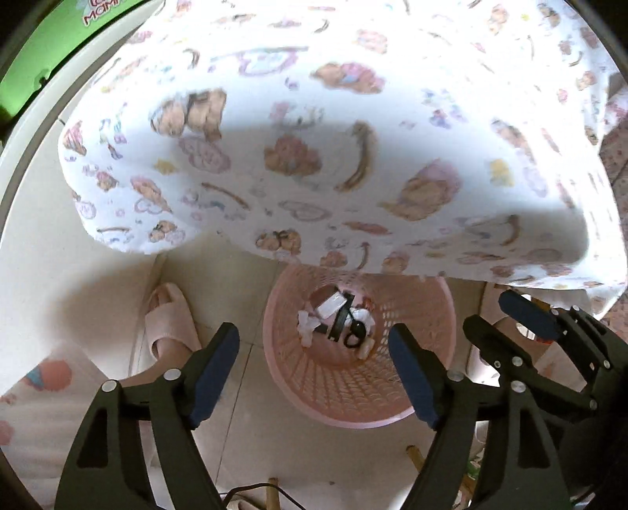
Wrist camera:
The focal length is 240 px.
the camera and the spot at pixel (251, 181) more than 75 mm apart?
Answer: Yes.
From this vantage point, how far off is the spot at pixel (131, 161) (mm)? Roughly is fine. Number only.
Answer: 95
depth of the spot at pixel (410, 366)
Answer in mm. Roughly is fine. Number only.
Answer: 86
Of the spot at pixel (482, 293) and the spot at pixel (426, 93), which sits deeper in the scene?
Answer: spot at pixel (482, 293)
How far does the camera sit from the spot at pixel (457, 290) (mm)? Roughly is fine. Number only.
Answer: 492
